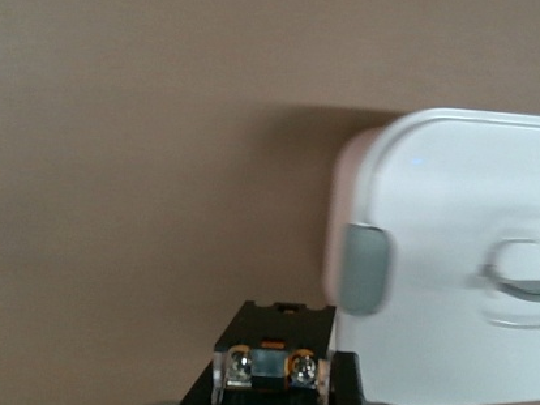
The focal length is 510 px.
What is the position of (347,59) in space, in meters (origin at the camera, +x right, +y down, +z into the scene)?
(0.074, -0.135, 0.476)

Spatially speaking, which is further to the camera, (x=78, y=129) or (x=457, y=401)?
(x=78, y=129)

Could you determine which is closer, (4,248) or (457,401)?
(457,401)

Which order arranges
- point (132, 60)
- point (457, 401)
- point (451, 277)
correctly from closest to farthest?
point (451, 277)
point (457, 401)
point (132, 60)

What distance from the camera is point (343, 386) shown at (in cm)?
13.5

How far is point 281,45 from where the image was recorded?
0.464 metres

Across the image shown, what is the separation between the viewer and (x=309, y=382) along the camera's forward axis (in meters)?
0.122

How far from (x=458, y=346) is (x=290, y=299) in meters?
0.187

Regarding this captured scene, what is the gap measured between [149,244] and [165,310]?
68 millimetres

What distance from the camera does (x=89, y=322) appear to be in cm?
49.3

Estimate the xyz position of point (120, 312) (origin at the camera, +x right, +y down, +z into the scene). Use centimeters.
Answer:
(-14.2, 10.6, 49.6)

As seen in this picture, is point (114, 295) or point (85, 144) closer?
point (85, 144)

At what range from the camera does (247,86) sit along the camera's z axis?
46.8 centimetres

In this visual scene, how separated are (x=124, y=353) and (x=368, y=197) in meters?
0.302

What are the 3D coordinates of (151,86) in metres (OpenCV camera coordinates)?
(-0.103, -0.102, 0.456)

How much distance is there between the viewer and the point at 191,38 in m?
0.452

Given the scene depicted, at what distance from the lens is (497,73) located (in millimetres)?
502

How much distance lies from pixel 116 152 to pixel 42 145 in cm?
6.1

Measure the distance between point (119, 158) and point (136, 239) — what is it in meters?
0.077

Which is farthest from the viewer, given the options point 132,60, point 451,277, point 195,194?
point 195,194

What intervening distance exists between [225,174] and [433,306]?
0.737 feet

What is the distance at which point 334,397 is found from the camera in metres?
0.129

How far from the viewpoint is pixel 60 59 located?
440mm
